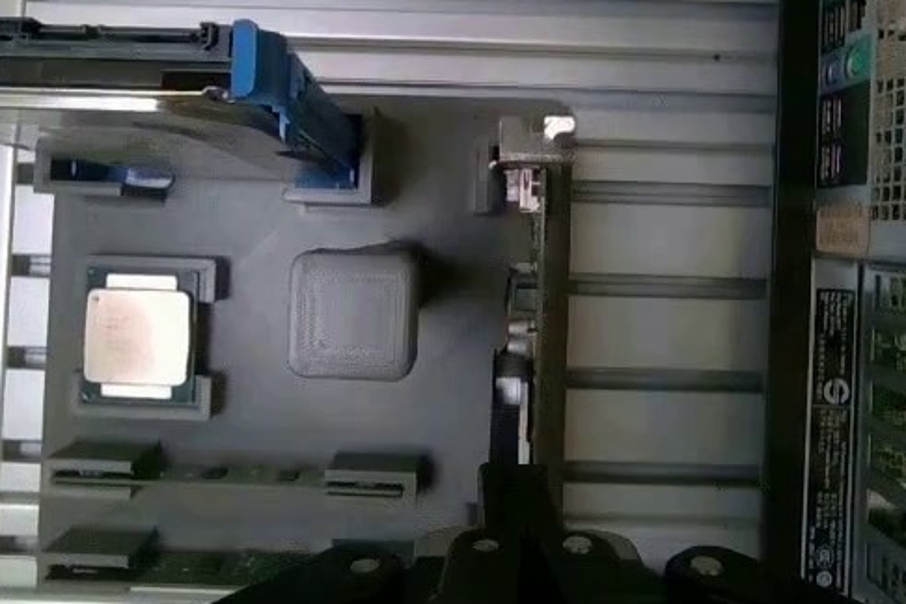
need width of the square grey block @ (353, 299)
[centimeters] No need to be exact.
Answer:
3 cm
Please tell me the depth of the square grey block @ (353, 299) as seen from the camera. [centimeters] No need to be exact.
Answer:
17 cm
